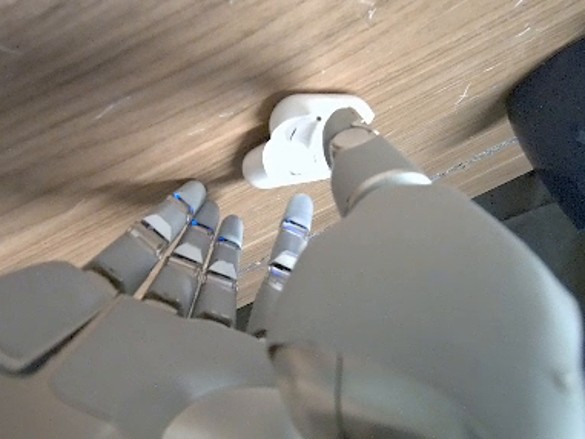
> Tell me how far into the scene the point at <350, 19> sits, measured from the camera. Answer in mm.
Close to 143 mm.
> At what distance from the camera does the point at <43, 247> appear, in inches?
The point at <43, 247> sits about 6.5 in away.
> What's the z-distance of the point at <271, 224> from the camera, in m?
Maybe 0.292 m.
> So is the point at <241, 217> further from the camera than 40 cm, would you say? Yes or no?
no
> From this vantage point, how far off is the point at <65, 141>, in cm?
I'd say 11.8 cm.
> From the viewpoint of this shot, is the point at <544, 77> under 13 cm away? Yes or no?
no
